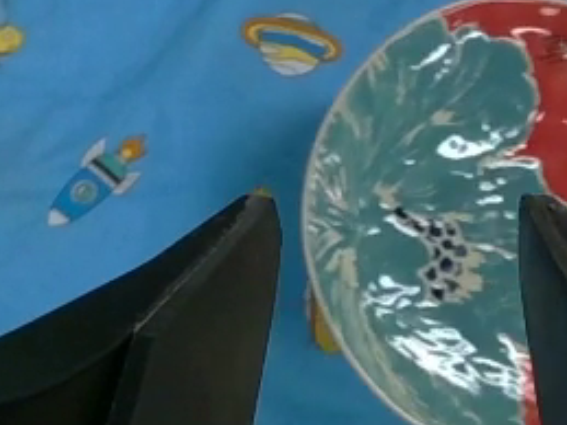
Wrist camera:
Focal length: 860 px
Between the spot at pixel (257, 119) and the spot at pixel (476, 217), the object deeper in the scene is the spot at pixel (257, 119).
The Euclidean distance from the spot at pixel (392, 185) to the spot at pixel (530, 1) measures 11.1 cm.
The spot at pixel (198, 110) is at a depth of 45.6 cm.
Looking at the spot at pixel (281, 161) and the spot at pixel (530, 1), the one further back is the spot at pixel (281, 161).
In the depth comparison of the spot at pixel (47, 60) and the spot at pixel (392, 185), the closer one is the spot at pixel (392, 185).
The real-world distance between the spot at pixel (281, 161) and the spot at pixel (476, 217) is approximately 12.1 cm.
